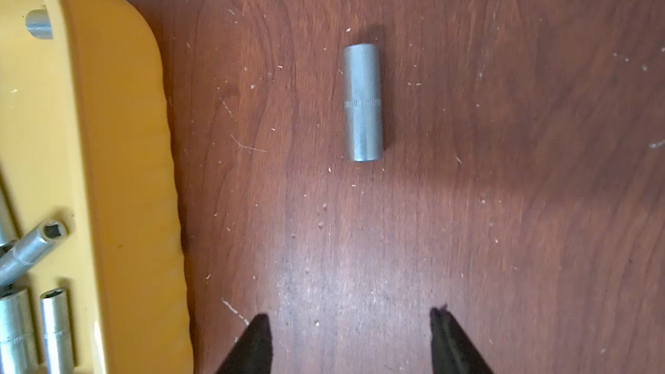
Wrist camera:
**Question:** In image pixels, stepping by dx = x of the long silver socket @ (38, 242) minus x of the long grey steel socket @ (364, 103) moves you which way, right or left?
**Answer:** Left.

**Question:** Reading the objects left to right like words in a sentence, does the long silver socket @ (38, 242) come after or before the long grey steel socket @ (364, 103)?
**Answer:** Before.

